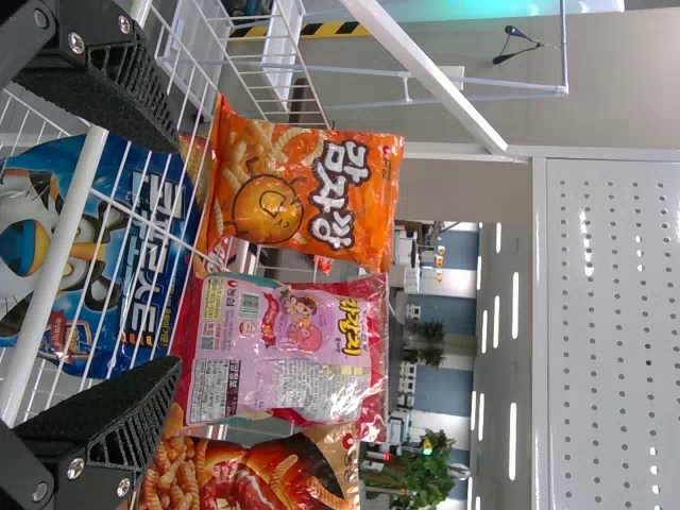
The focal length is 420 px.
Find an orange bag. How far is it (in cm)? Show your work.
Position in the image: (315, 191)
Edges: (212, 174), (397, 196)
Size in the image = √((397 − 212)² + (196 − 174)²) = 186 px
Physical size ≈ 20.5 cm
Distance from the camera = focal length × physical size / size in the image = 420 × 20.5 / 186 = 46.3 cm
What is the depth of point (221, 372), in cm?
36.9
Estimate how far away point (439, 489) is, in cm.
697.0
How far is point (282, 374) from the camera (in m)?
0.385
